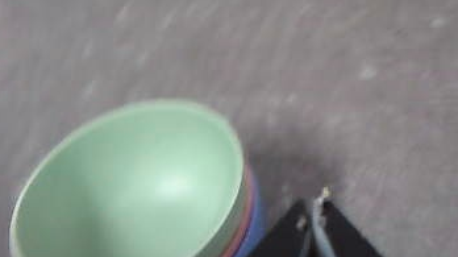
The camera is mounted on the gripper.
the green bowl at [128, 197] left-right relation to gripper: Left
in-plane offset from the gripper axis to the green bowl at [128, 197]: 14 cm left / 17 cm down
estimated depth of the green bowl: 46 cm
